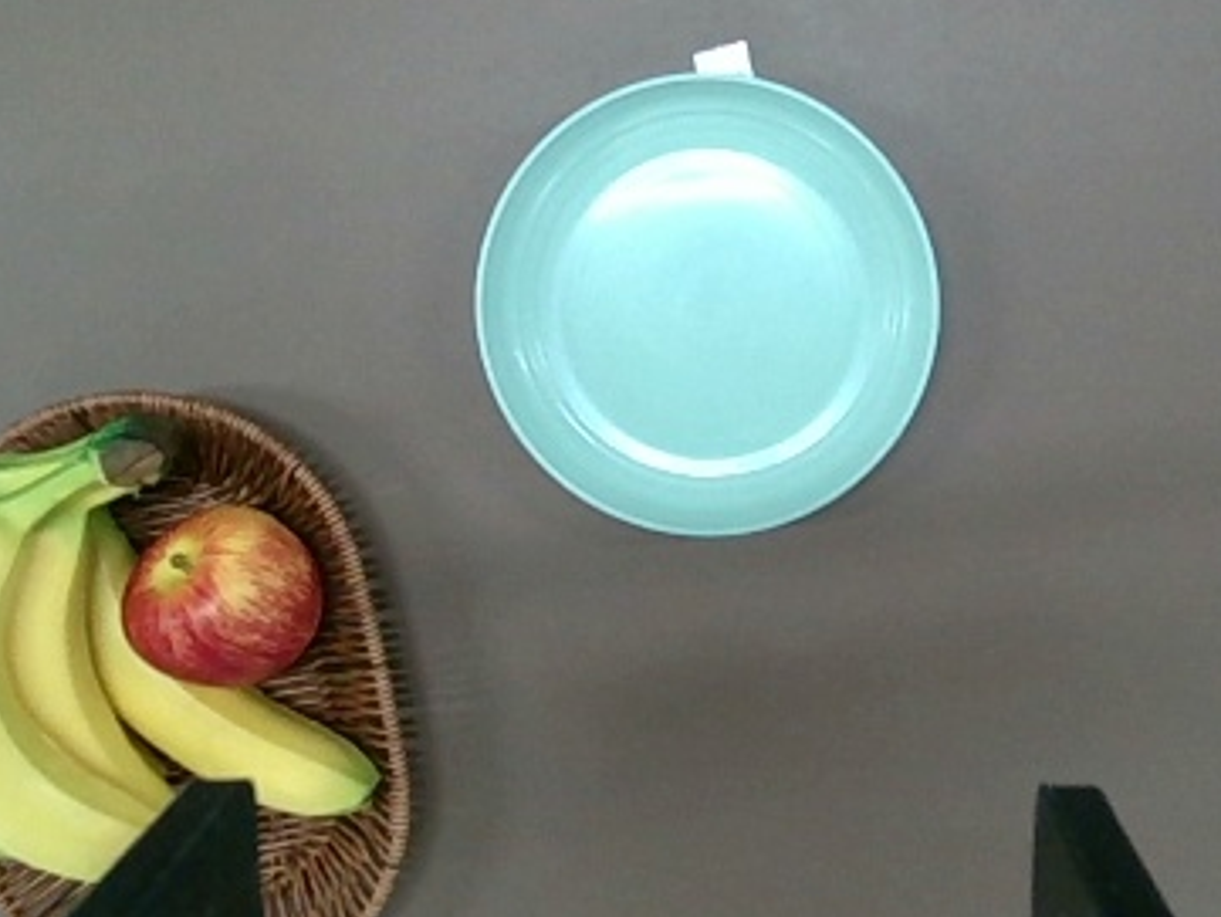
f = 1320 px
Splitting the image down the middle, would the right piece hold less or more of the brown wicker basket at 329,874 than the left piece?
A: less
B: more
A
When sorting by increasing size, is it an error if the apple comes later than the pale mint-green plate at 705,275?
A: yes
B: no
A
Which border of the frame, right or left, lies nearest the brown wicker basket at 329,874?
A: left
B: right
A
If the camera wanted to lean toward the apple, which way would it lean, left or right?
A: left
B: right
A
